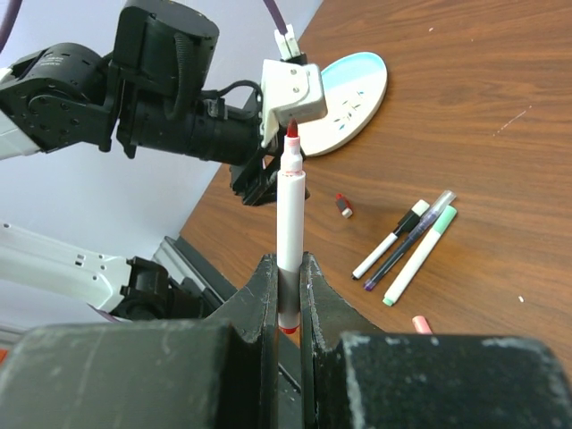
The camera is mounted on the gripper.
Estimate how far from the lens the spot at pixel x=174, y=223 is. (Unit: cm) 81.7 cm
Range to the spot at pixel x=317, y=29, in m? 0.791 m
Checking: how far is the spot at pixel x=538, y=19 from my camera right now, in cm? 40.6 cm
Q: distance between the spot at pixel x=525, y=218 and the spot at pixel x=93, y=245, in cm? 76.1 cm
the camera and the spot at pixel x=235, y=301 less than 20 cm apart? Yes
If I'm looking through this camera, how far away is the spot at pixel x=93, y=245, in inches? 29.0 in
